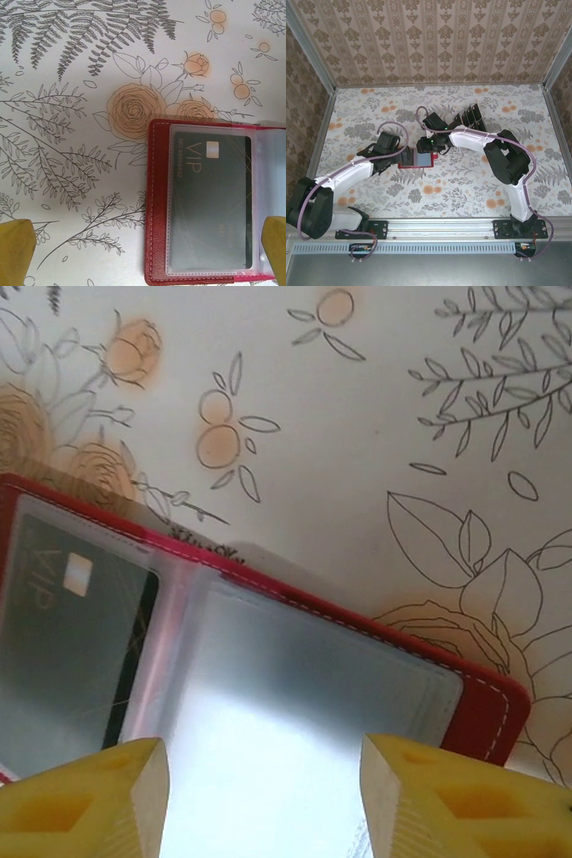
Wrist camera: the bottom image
- Distance and direction, both horizontal and vertical, from the gripper's aim to the card holder seen at [486, 711]?
- 1.9 inches to the right and 0.1 inches up
